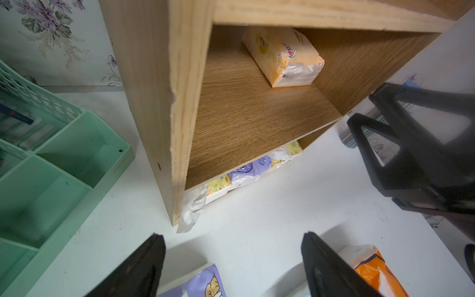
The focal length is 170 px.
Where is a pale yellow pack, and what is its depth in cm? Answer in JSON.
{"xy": [289, 61], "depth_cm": 25.1}
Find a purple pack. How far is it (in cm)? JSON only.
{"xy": [200, 284], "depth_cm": 22.1}
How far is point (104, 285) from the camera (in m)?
0.061
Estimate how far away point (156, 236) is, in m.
0.089
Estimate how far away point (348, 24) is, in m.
0.080
